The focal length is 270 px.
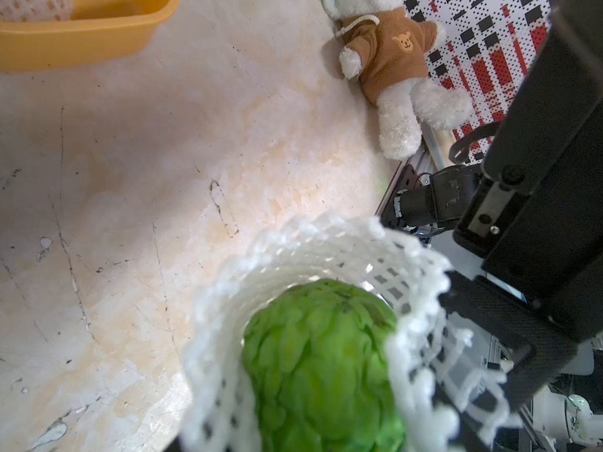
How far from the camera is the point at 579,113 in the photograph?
0.073 meters

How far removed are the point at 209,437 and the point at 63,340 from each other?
0.196m

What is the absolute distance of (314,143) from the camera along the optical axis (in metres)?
0.377

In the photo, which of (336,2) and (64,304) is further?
(336,2)

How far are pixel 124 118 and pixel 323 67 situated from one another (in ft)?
0.949

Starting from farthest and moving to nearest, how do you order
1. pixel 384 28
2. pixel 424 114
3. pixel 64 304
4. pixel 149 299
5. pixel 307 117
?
pixel 424 114, pixel 384 28, pixel 307 117, pixel 149 299, pixel 64 304

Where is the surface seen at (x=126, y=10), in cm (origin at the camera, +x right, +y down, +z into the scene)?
(-15.4, -18.0, 25.1)

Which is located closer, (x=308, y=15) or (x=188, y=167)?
(x=188, y=167)

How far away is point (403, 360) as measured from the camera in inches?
2.87

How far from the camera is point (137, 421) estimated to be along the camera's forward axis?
0.220m

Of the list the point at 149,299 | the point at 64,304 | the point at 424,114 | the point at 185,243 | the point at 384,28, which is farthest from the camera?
the point at 424,114

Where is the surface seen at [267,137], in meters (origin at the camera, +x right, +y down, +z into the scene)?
(-0.039, -0.101, 0.330)

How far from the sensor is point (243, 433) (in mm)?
71

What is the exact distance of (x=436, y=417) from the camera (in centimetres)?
6.0

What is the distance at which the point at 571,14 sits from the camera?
0.063 metres

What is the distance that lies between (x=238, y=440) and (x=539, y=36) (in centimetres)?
70.3

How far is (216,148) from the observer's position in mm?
289

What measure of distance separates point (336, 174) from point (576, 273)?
1.042ft

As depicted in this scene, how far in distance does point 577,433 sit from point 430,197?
80.6 centimetres

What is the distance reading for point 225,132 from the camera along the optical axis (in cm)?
29.8

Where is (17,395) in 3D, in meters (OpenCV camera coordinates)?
(-0.177, 0.100, 0.187)

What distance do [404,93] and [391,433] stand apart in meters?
0.459

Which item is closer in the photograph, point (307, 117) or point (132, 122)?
point (132, 122)
